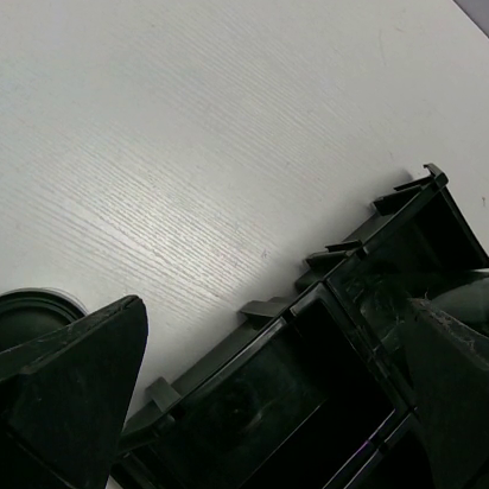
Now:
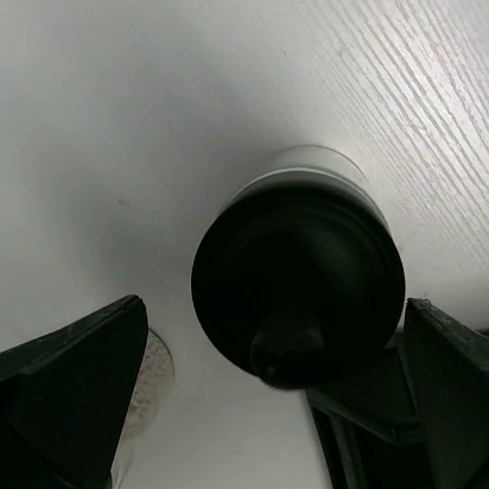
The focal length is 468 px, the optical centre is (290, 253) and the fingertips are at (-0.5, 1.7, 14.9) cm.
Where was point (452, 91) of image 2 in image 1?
[104, 222]
